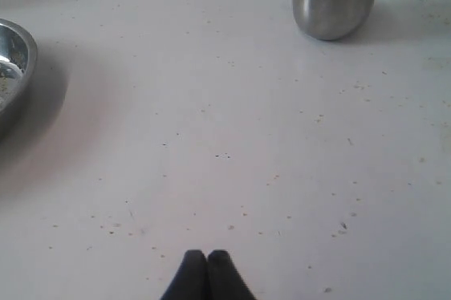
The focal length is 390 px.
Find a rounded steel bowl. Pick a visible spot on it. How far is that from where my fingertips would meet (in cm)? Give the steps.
Where the fingertips would meet: pixel (206, 279), depth ≈ 12.0 cm
Rounded steel bowl: pixel (327, 19), depth ≈ 37.8 cm
Ahead = object depth − fingertip depth = 37.8 − 12.0 = 25.8 cm
Right of the fingertips ≈ 11.9 cm
Down from the fingertips ≈ -17.8 cm
Total distance = √(ahead² + right² + down²) = √(25.8² + 11.9² + (-17.8)²) = 33.5 cm
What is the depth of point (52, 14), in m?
0.49
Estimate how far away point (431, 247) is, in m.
0.24
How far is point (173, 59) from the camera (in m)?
0.40
